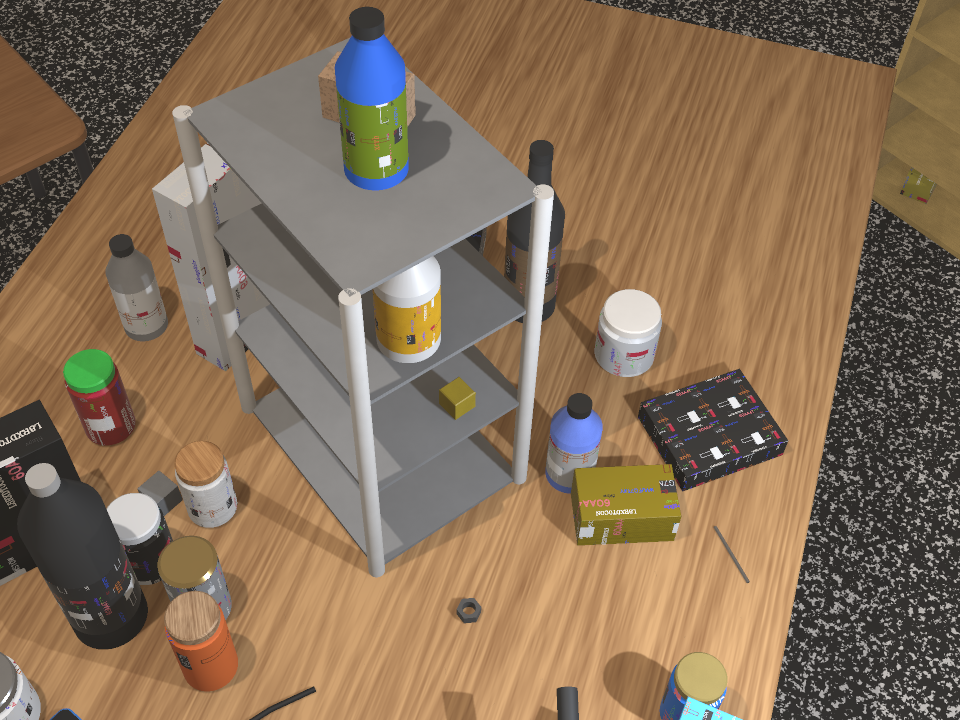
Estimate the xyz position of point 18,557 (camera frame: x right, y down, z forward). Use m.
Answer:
(-0.549, 0.235, 1.450)

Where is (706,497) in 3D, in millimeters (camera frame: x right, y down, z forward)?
(291, 177, 1564)

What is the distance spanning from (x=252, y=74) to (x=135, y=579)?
980 millimetres

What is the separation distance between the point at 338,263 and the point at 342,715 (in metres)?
0.562

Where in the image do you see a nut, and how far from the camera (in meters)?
(465, 616), 1.442 meters

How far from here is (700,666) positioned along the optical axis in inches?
51.41

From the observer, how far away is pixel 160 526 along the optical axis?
141.4 cm

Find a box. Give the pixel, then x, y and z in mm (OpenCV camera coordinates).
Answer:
(625, 504), at (177, 176, 1483)

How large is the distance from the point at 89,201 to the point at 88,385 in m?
0.476

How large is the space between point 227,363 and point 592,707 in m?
0.672

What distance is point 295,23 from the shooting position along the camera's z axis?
83.98 inches

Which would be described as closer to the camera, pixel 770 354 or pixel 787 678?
pixel 770 354

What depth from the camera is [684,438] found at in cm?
157.5

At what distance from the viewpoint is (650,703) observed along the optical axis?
4.579ft

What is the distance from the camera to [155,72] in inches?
122.42

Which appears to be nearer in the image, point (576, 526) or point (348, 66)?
point (348, 66)

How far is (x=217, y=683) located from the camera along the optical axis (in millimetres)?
1377

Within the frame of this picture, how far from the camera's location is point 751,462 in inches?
62.34

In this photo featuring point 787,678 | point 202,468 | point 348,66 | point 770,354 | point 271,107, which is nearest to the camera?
point 348,66
